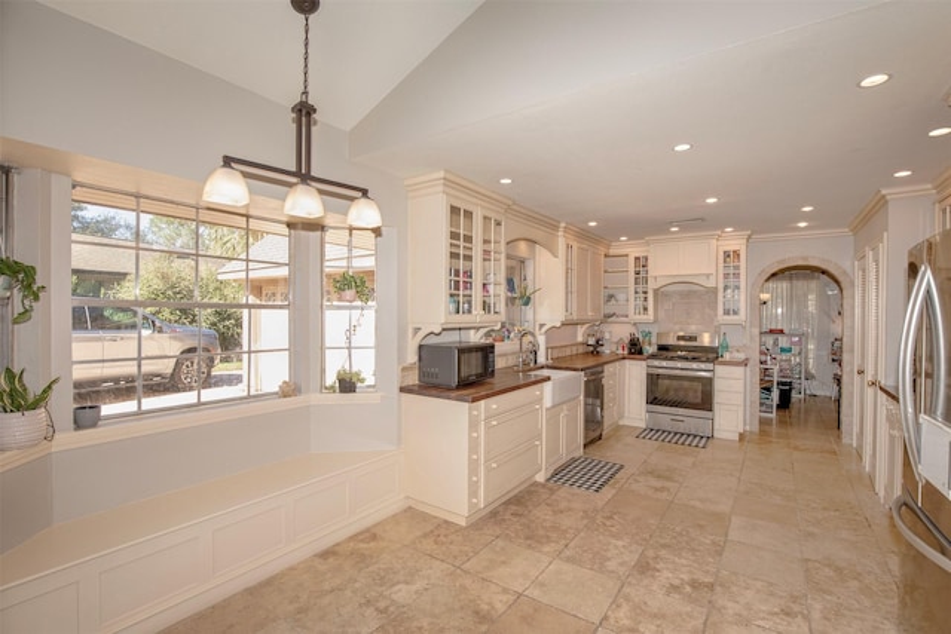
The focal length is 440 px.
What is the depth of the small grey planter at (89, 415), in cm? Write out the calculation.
Edges: (73, 416), (101, 416)
Physical size ≈ 15.4 cm
Apparent size = 101 - 73 = 28 px
Distance from the camera = focal length × physical size / apparent size = 440 × 15.4 / 28 = 242.0 cm
